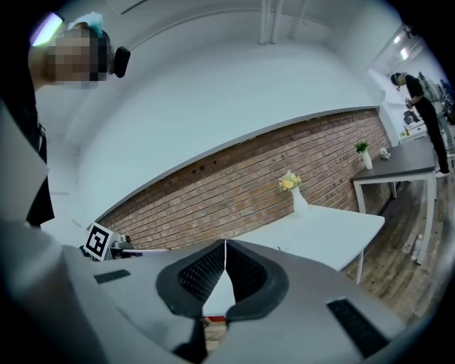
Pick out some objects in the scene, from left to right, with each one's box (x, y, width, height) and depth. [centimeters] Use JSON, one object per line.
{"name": "yellow flower bouquet", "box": [279, 170, 22, 21], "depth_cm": 59.2}
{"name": "white flower vase", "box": [291, 187, 18, 31], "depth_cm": 60.6}

